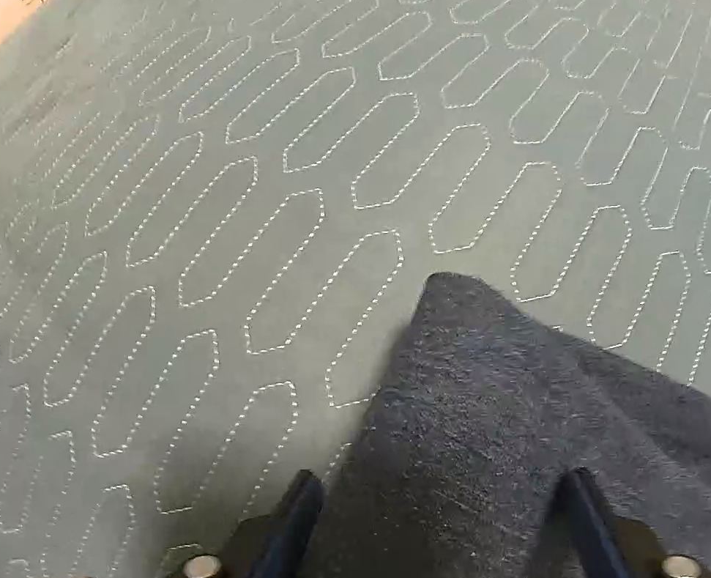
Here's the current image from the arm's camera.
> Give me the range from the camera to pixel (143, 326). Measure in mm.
Around 173 millimetres.
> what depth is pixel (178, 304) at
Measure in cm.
Around 18 centimetres.
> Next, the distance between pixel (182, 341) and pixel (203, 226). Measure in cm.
Around 5 centimetres.
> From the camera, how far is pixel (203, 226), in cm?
Around 19 centimetres.
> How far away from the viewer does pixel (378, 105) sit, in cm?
Around 21 centimetres.
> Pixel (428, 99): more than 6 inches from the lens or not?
Yes.
